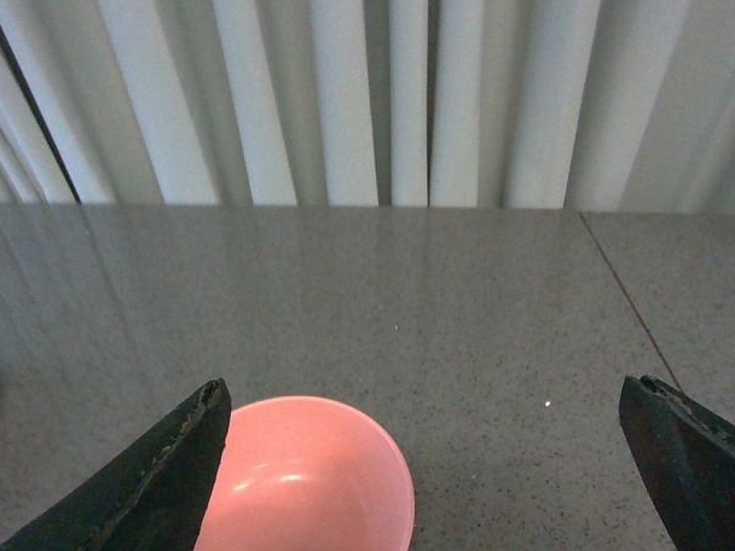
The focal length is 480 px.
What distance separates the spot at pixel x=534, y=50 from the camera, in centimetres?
The camera is 51.9cm from the spot at pixel x=534, y=50.
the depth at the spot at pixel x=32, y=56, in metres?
0.544m.
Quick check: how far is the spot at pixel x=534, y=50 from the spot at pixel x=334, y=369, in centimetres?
The distance is about 40.3cm.
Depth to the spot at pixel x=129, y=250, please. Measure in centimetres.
Looks like 55.4cm.
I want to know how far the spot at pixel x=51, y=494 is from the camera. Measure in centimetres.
I'd estimate 30.4cm.
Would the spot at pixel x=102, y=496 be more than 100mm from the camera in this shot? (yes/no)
no
